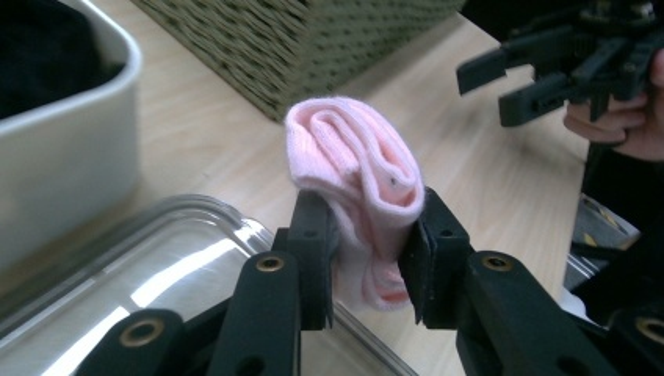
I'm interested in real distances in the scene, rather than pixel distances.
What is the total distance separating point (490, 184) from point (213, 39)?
240 millimetres

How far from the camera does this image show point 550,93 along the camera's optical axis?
8.59 inches

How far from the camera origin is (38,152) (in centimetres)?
10.7

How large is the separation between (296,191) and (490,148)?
20.2 centimetres

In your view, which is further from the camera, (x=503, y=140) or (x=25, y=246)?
(x=503, y=140)

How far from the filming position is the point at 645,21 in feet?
0.722

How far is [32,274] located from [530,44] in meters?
0.325

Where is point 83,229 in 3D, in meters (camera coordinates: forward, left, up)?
(0.157, 0.116, -0.019)

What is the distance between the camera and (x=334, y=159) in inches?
3.41

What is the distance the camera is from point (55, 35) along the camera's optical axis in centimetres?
12.4

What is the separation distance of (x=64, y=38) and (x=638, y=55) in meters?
0.303

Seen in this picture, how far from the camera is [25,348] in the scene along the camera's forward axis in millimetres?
127

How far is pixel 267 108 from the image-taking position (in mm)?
234

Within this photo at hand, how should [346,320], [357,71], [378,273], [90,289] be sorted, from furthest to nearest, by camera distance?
[357,71]
[346,320]
[90,289]
[378,273]

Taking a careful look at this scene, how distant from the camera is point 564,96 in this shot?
221 mm

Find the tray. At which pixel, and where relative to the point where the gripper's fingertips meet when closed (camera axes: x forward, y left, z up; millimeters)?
(158, 267), offset (45, 91, -30)

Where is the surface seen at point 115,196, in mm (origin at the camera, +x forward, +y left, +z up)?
(162, 104, -4)
